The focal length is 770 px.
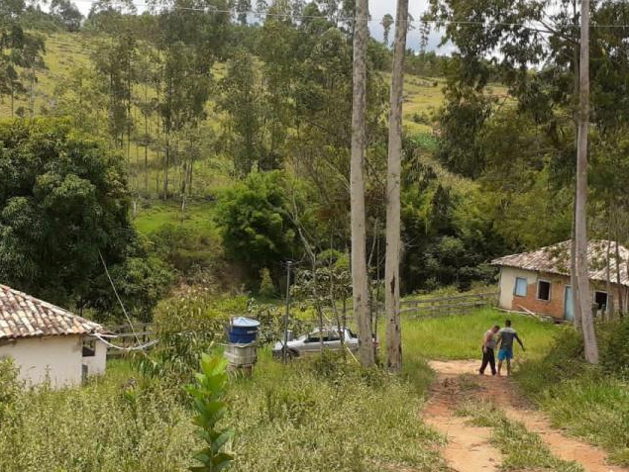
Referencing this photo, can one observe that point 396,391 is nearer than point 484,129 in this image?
Yes

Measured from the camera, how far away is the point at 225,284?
4078cm

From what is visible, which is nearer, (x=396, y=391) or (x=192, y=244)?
(x=396, y=391)

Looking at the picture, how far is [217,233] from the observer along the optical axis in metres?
42.3

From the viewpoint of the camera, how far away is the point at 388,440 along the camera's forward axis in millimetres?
8734

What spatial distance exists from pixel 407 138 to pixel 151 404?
1529 centimetres

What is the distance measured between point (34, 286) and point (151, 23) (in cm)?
2641

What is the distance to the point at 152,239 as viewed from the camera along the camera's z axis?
3803cm

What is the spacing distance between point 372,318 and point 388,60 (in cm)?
2466

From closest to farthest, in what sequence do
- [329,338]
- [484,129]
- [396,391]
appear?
[396,391] → [484,129] → [329,338]

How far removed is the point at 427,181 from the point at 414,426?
1055 cm

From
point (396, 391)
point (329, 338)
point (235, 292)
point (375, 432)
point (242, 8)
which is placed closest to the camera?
point (375, 432)

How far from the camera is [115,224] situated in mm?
27769

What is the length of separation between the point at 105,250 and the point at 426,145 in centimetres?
1334

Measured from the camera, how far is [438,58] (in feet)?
63.2

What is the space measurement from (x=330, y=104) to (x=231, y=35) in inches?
1423

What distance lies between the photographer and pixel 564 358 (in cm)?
1758

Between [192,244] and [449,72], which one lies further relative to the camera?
[192,244]

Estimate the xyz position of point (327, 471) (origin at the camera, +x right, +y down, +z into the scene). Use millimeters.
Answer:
(112, 2114, 6854)

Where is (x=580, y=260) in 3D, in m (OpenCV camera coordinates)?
(5.54, 0.53, 16.58)

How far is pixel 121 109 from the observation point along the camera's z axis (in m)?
44.6

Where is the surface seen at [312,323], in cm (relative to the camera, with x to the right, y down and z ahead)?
(-9, 306, 2693)

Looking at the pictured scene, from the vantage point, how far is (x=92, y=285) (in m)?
27.7
